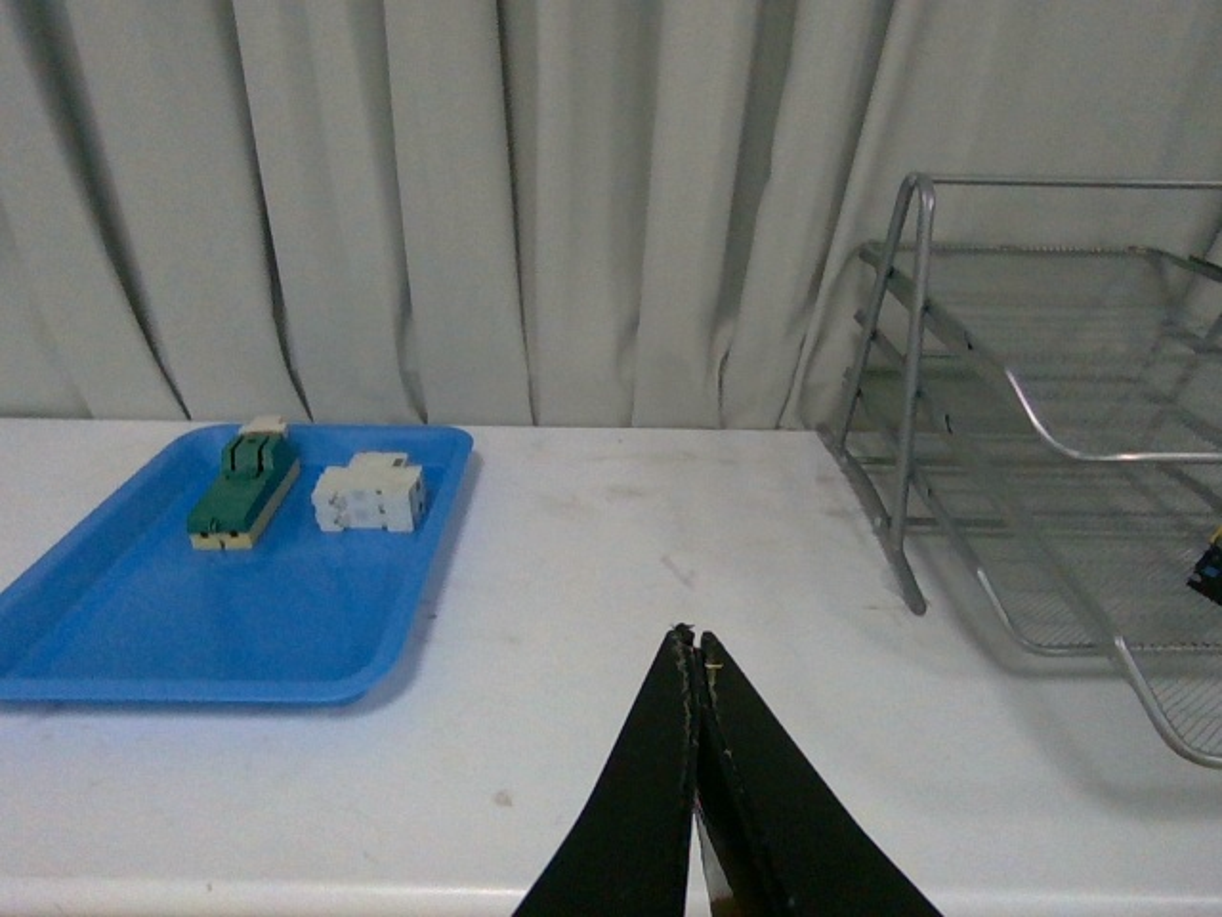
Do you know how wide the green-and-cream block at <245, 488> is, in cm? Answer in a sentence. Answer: Edge to edge, the green-and-cream block at <245, 488> spans 6 cm.
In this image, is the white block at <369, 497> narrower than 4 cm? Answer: No
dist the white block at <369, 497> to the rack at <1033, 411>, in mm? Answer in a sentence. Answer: The direct distance between the white block at <369, 497> and the rack at <1033, 411> works out to 442 mm.
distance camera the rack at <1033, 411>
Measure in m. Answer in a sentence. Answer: The camera is separated from the rack at <1033, 411> by 0.39 m.
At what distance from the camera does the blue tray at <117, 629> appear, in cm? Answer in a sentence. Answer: The blue tray at <117, 629> lies at roughly 49 cm from the camera.
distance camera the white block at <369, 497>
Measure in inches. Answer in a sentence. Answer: The white block at <369, 497> appears at a camera distance of 23 in.
